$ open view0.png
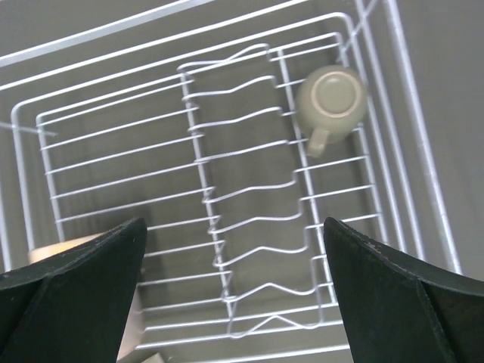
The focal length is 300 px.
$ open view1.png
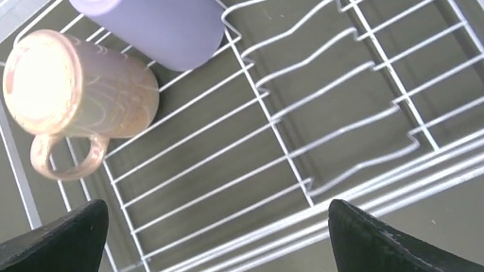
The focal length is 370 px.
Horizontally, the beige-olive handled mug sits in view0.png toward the right.
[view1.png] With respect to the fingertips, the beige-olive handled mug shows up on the left side of the frame.
